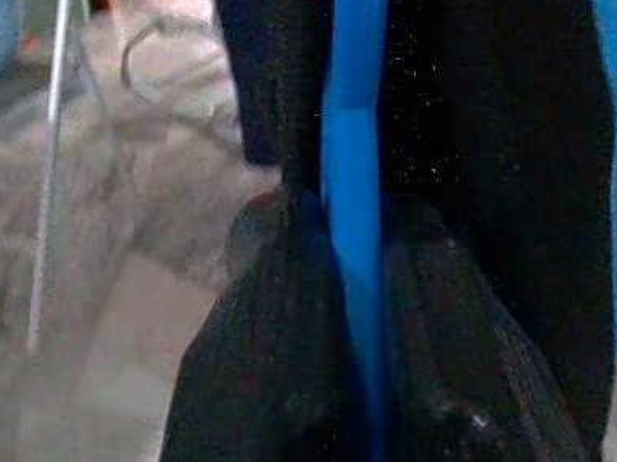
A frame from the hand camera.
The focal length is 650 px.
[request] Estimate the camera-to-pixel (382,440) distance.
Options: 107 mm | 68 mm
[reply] 68 mm
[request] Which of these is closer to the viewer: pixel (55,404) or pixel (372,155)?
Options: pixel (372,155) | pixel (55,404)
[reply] pixel (372,155)
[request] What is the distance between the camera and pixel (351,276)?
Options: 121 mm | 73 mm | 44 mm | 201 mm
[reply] 73 mm
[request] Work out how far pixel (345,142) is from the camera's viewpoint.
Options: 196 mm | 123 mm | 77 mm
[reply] 77 mm
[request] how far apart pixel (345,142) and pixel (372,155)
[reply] 4 mm
